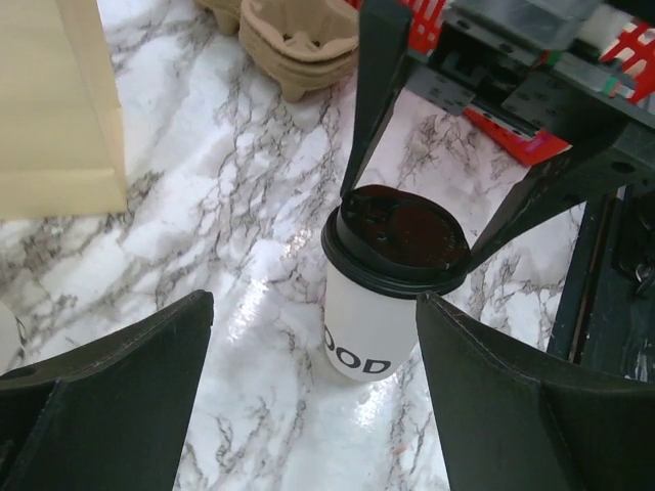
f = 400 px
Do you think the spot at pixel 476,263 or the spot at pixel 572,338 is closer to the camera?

the spot at pixel 476,263

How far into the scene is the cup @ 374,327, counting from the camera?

23.9 centimeters

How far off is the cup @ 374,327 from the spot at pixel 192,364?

13.1 centimeters

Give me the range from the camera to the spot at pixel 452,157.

44.6 centimeters

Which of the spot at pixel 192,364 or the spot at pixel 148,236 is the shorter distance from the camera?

the spot at pixel 192,364

